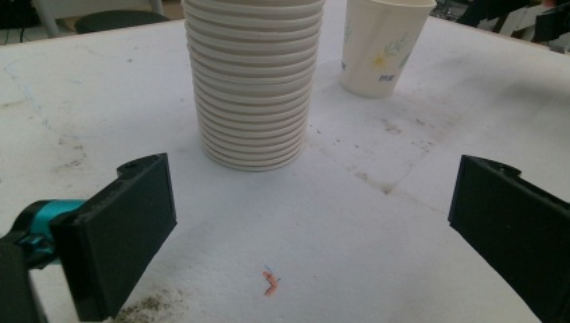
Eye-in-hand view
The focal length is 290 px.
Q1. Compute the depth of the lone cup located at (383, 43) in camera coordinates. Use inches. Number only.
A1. 9.4

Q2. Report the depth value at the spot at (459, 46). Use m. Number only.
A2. 0.428

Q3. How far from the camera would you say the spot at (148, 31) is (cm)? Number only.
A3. 36.1

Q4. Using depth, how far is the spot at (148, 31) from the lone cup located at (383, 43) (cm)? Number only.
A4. 28.7

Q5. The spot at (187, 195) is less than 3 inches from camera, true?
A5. No.

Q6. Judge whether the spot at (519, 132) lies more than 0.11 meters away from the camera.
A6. Yes.

